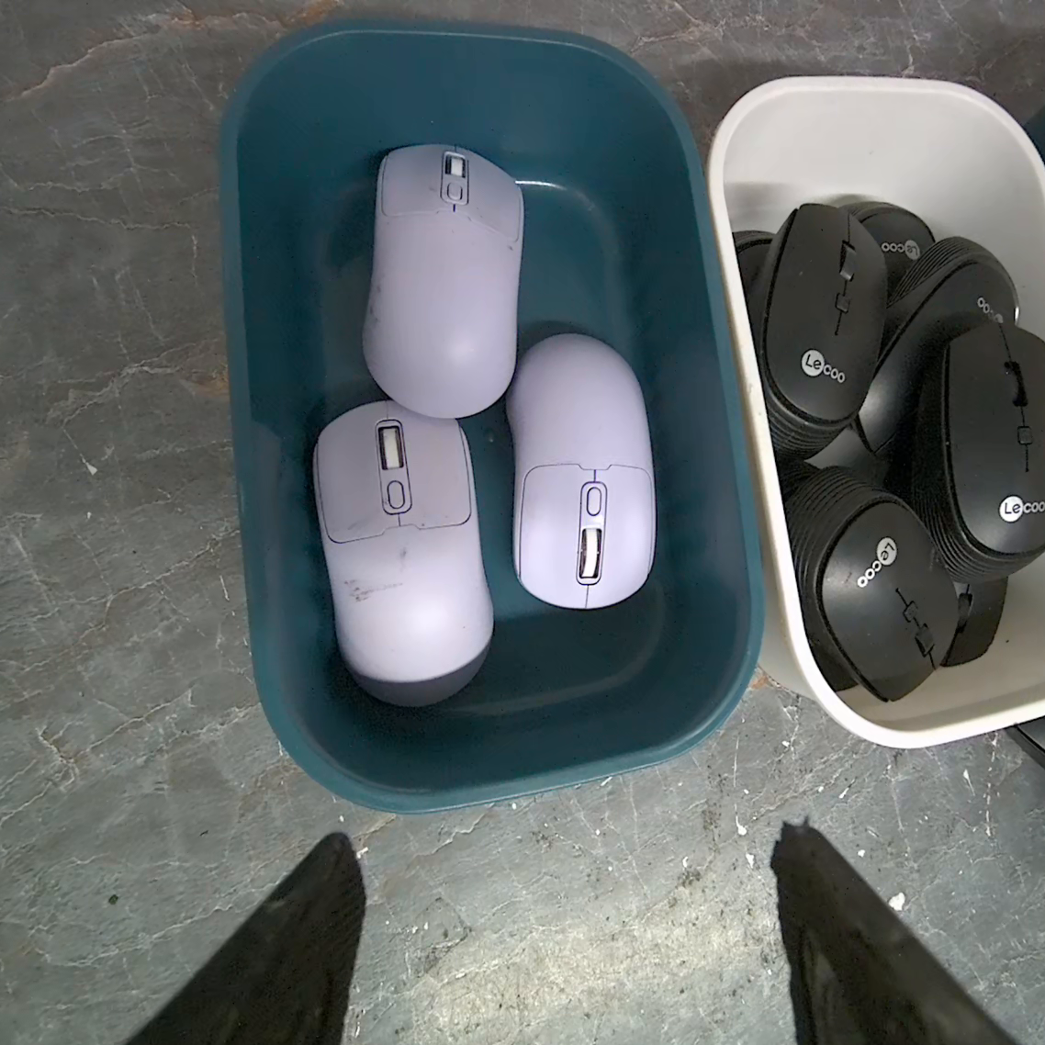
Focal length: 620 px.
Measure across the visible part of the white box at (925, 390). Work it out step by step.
Physical size ≈ 25.0 cm
Endpoints: (891, 78), (963, 738)
Size in pixels = √((963 - 891)² + (738 - 78)²) = 664 px
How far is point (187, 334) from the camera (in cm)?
24.9
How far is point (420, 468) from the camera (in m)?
0.23
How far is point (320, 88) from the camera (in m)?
0.22
